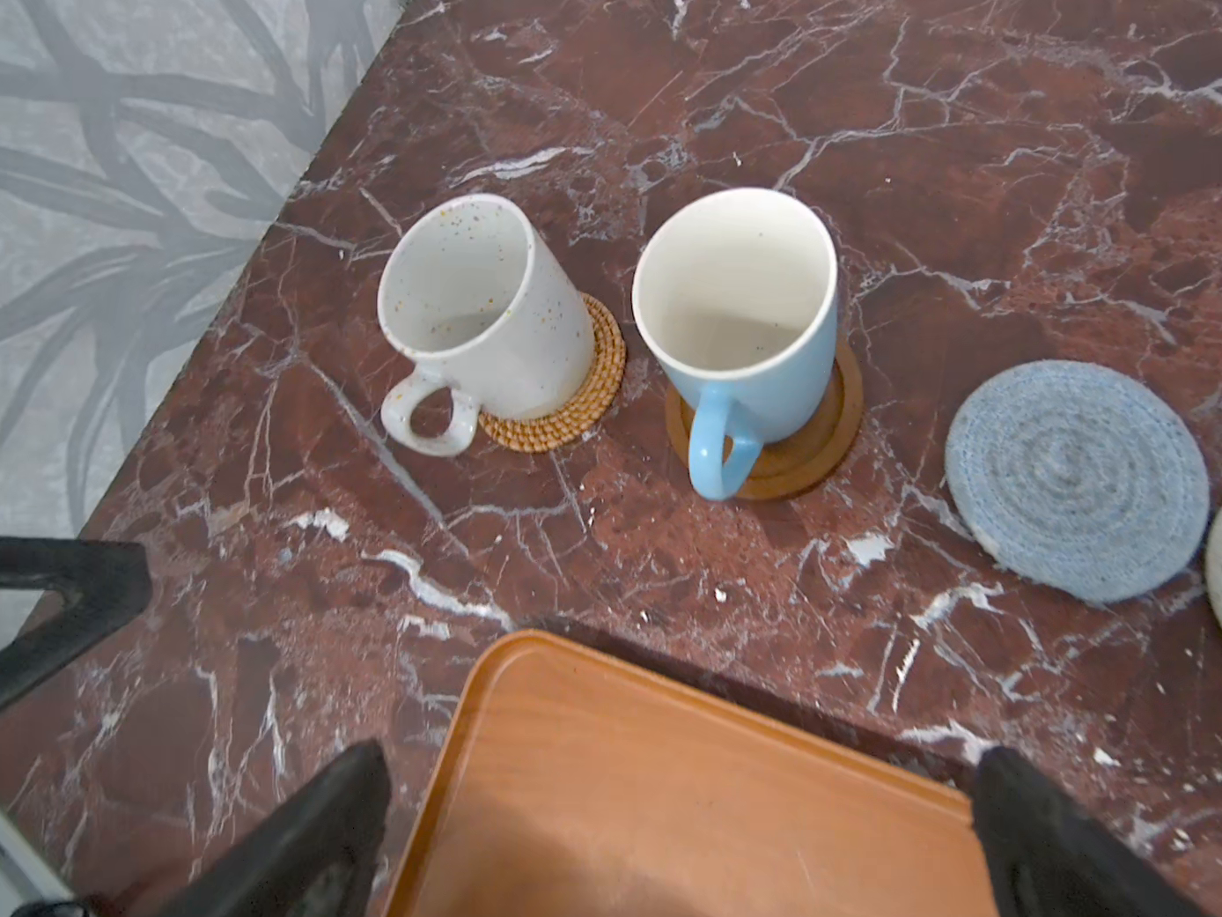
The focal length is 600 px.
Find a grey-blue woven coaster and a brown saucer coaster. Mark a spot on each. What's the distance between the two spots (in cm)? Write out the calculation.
Grey-blue woven coaster: pixel (1075, 482), depth: about 27.7 cm
Brown saucer coaster: pixel (818, 448), depth: about 31.2 cm
Gap in the image plane: about 11.2 cm
Depth gap = 31.2 - 27.7 = 3.5 cm
Total distance = sqrt(gap in the image plane^2 + depth gap^2) = sqrt(11.2^2 + 3.5^2) = 11.7 cm
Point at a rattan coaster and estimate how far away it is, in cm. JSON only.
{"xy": [571, 411], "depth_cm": 36.7}
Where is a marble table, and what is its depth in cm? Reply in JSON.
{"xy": [1130, 173], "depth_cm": 32.6}
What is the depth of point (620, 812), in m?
0.284
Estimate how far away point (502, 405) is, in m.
0.332
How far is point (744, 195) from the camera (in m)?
0.253
